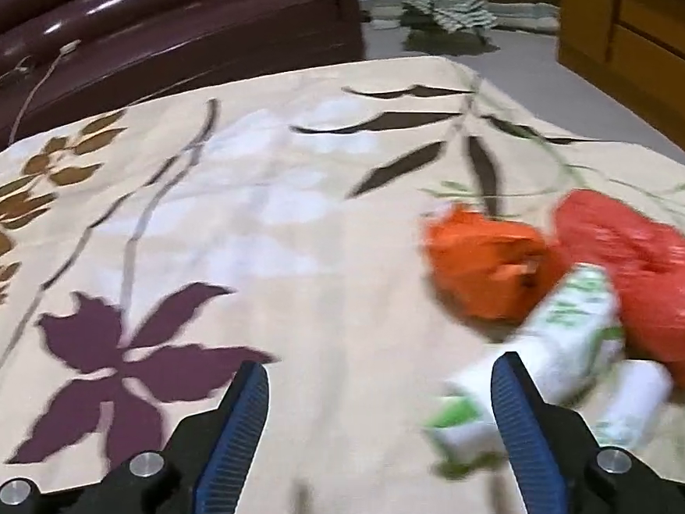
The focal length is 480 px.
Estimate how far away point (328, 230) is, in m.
0.239
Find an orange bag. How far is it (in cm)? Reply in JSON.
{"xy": [498, 269], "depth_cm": 17.3}
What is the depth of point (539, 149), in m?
0.293
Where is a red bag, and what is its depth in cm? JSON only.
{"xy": [672, 305], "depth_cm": 14.7}
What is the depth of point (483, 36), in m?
2.006
